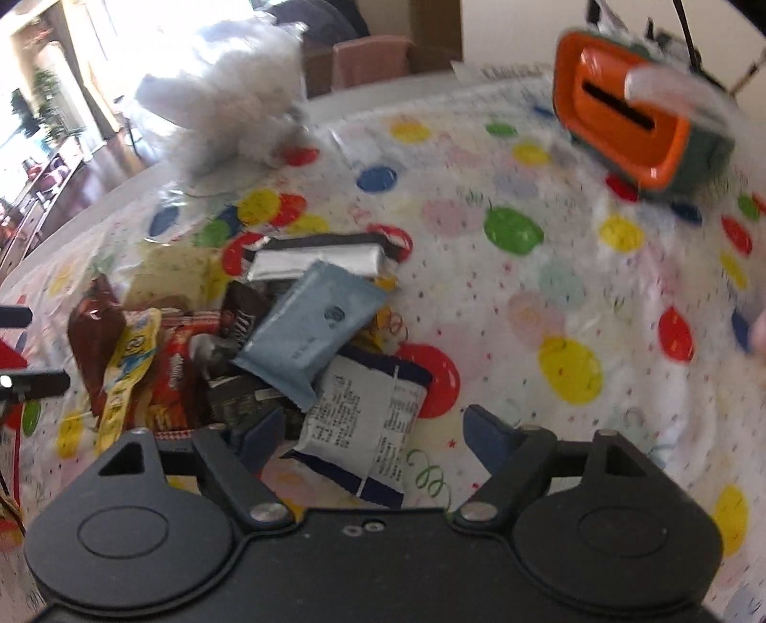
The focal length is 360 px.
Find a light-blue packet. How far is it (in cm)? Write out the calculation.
Position in the image: (328, 304)
Opposite edges: (271, 385), (349, 273)
Size in pixels = √((349 − 271)² + (385 − 273)²) = 136 px
Physical size ≈ 7.9 cm
Distance = focal length × physical size ÷ size in pixels = 360 × 7.9 ÷ 136 = 20.9 cm
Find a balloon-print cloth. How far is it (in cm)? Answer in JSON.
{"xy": [565, 304], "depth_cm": 21.7}
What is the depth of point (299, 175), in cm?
34.3
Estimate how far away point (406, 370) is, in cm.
19.9
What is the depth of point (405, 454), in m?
0.183
